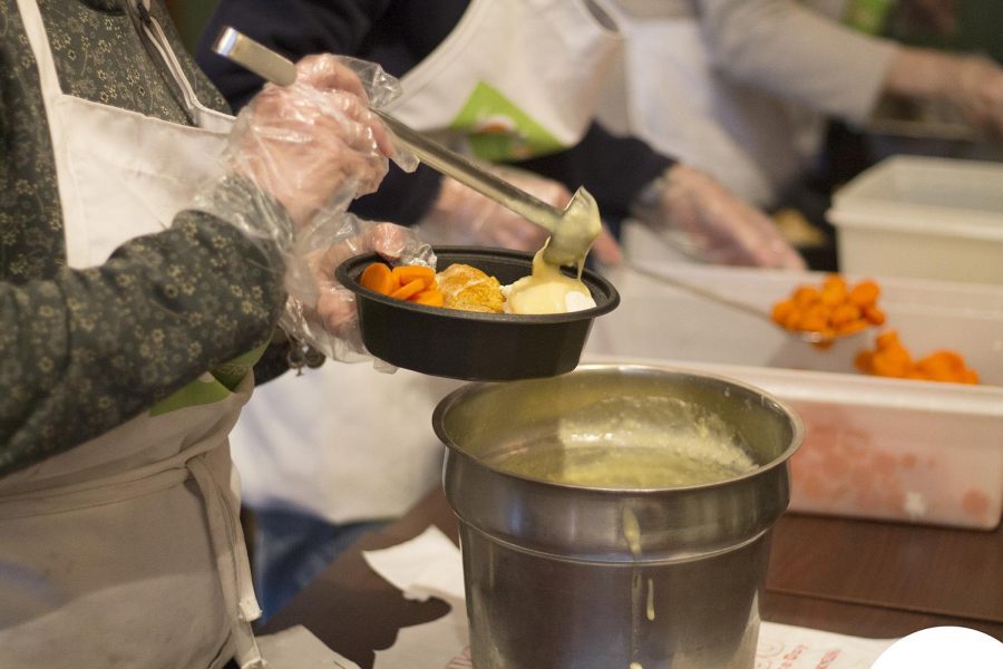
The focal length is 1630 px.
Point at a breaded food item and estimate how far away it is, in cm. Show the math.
Pixel: (469, 289)
Opposite edges: (436, 275), (504, 302)
Size in pixels = sqrt((504 - 436)^2 + (302 - 275)^2) = 73 px
Real size: about 5.0 cm
Distance = focal length * real size / size in pixels = 1630 * 5.0 / 73 = 111.6 cm
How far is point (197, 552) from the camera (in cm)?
112.9
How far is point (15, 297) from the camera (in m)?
0.952
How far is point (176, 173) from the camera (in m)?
1.088
